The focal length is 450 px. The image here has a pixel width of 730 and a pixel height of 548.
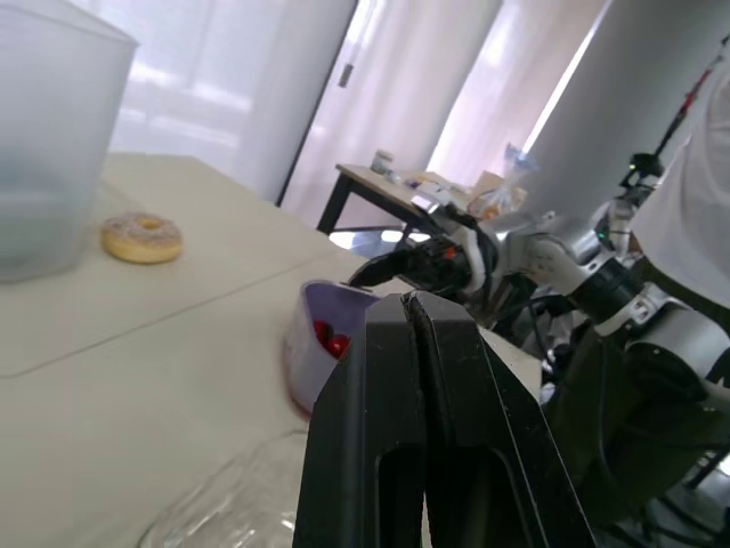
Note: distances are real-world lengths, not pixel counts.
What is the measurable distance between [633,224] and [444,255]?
0.73m

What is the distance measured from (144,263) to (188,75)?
0.61 meters

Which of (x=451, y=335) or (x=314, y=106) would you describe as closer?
(x=451, y=335)

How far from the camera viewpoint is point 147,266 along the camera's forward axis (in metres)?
0.49

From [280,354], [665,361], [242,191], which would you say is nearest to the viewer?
[665,361]

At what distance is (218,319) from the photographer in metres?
0.46

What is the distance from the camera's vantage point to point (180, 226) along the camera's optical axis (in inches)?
23.77

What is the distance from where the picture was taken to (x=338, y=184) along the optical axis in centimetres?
149.0

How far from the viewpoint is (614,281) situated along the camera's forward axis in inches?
15.51

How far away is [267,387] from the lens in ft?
1.33

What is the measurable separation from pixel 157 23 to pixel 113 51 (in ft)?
1.93

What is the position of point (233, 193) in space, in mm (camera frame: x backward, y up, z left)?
(-808, 146, 240)

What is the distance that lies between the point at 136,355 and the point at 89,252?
16.7cm

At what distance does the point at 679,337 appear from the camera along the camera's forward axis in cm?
36.1

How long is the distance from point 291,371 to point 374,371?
1.139ft

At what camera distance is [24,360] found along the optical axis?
324mm

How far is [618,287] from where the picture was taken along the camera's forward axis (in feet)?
1.29

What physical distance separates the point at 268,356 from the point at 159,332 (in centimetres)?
10.3

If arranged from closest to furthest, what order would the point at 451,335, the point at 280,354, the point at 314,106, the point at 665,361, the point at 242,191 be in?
1. the point at 451,335
2. the point at 665,361
3. the point at 280,354
4. the point at 242,191
5. the point at 314,106

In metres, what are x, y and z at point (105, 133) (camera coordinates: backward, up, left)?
(-0.394, 0.126, 0.231)

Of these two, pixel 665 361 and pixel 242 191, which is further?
pixel 242 191

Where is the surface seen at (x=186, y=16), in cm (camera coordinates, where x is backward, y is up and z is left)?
(-87.5, 50.9, 35.5)
